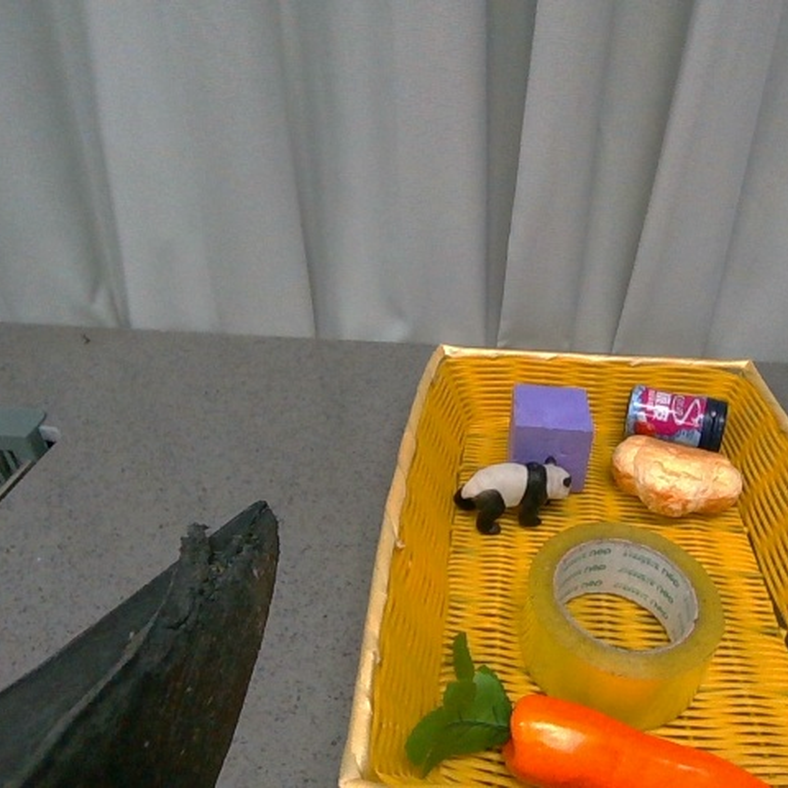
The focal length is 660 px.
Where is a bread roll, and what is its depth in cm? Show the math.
Location: (678, 480)
Edges: (612, 465), (740, 495)
Apparent span = sqrt((740 - 612)**2 + (495 - 465)**2) = 131 px
Physical span ~ 9.5 cm
Distance = focal length * physical span / apparent span = 660 * 9.5 / 131 = 47.9 cm
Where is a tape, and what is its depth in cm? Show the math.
Location: (642, 688)
Edges: (528, 586), (711, 655)
Apparent span = sqrt((711 - 528)**2 + (655 - 586)**2) = 196 px
Physical span ~ 10.3 cm
Distance = focal length * physical span / apparent span = 660 * 10.3 / 196 = 34.7 cm
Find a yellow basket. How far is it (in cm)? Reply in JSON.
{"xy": [777, 706], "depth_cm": 37.3}
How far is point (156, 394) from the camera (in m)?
0.617
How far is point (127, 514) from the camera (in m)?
0.485
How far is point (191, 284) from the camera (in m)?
0.688
